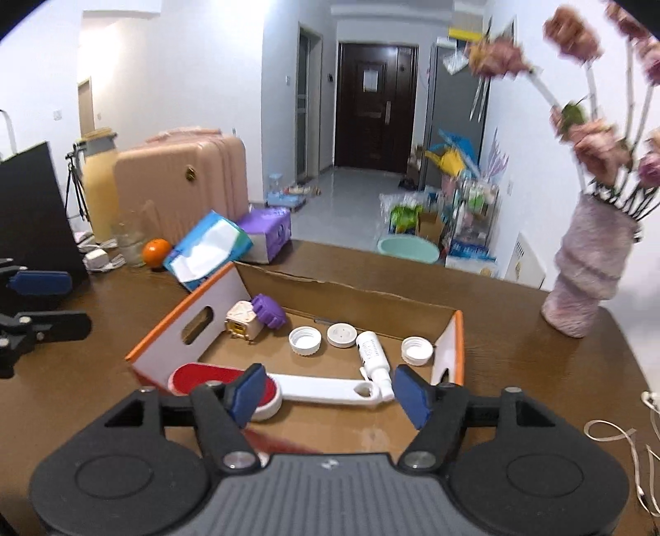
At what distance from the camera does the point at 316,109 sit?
3.49 meters

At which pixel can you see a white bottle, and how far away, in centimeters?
(373, 353), 35.6 centimeters

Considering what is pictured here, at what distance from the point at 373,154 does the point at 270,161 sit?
84.20 inches

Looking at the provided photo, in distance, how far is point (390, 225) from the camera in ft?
8.33

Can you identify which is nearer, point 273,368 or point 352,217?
point 273,368

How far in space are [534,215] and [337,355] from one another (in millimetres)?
1233

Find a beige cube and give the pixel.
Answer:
[242, 320]

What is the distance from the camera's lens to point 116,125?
262.9 centimetres

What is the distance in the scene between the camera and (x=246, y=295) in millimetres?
459

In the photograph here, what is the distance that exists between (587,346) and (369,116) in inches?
178.95

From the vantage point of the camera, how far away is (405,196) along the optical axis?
2.64 m

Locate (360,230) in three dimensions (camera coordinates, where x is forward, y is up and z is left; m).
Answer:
(2.654, 0.592, -0.257)

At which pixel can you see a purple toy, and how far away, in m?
(269,316), 0.395 m

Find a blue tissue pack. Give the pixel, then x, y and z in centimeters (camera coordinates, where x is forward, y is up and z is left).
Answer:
(208, 250), at (46.1, 7.7, 19.7)

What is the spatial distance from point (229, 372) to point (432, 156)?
105.28 inches

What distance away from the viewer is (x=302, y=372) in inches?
14.29

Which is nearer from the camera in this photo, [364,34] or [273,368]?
[273,368]

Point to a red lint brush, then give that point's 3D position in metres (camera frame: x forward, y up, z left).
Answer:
(314, 388), at (0.316, -0.096, 0.018)

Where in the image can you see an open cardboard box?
(194, 326)

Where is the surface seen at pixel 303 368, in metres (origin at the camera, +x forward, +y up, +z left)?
(0.368, -0.087, 0.034)

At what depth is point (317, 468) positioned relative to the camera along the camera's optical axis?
0.05 m

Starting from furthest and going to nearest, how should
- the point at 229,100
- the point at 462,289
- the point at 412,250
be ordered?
the point at 229,100, the point at 412,250, the point at 462,289

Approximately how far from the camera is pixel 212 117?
7.913ft
